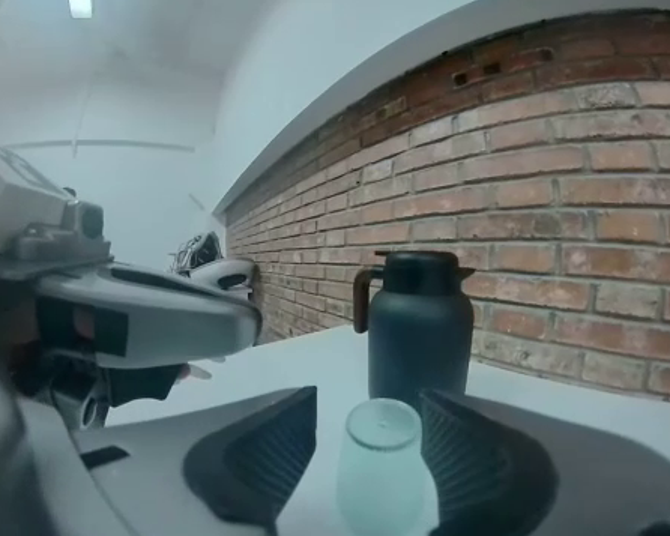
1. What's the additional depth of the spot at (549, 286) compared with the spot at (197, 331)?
7.1 in
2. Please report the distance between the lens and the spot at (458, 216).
16.1 in
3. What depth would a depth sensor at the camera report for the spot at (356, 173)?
25.7 in
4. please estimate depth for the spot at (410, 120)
19.3 in
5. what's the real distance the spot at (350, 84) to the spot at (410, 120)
7.4 in
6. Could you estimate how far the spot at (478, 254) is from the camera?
14.9 in
